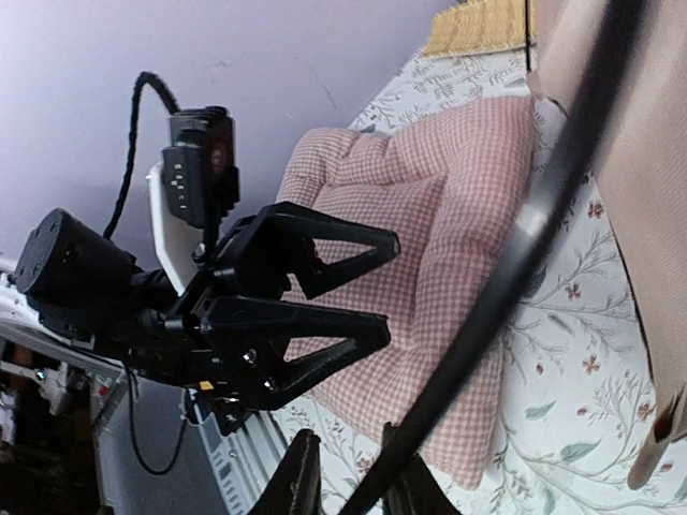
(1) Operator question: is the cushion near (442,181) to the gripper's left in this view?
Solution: no
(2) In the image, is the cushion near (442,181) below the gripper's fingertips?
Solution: no
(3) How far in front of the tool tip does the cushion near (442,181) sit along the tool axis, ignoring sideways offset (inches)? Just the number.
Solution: 11
